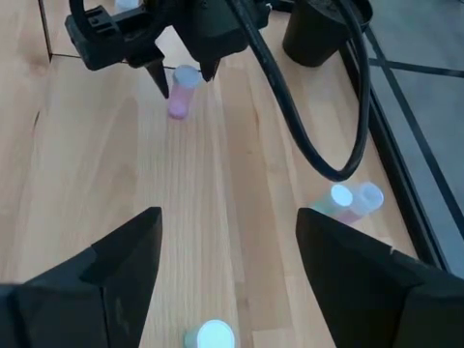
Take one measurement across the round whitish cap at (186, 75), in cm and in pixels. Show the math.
Real size ≈ 2.8 cm
Edges: (175, 70), (199, 82)
Size in pixels = √((199 - 175)² + (82 - 70)²) = 27 px
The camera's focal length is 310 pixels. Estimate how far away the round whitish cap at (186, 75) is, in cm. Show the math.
Distance = focal length × real size / size in pixels = 310 × 2.8 / 27 = 32.1 cm
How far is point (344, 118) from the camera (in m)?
0.497
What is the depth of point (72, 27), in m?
0.235
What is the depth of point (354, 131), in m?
0.487
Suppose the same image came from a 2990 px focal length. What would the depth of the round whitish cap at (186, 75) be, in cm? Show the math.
Distance = focal length × real size / size in pixels = 2990 × 2.8 / 27 = 310.1 cm
